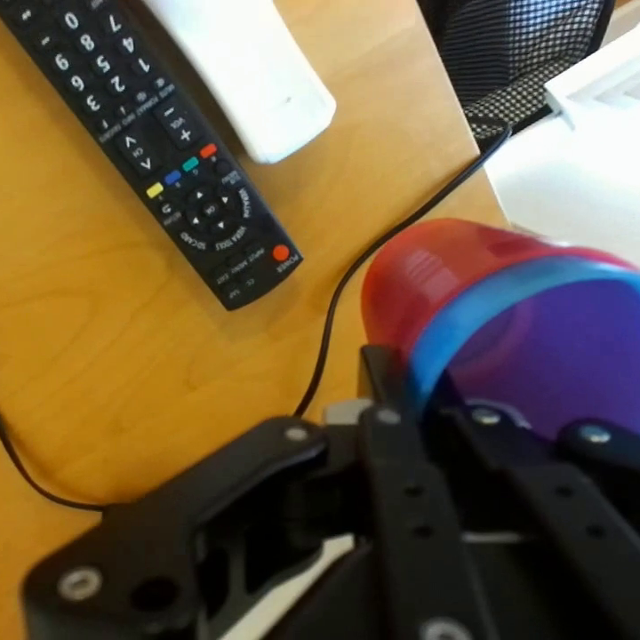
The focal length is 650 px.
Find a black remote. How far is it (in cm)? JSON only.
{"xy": [140, 116], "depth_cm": 30.4}
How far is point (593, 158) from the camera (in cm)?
54.9
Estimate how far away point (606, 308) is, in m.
0.176
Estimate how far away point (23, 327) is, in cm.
35.8
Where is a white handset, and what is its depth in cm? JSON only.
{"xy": [231, 34], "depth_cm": 29.7}
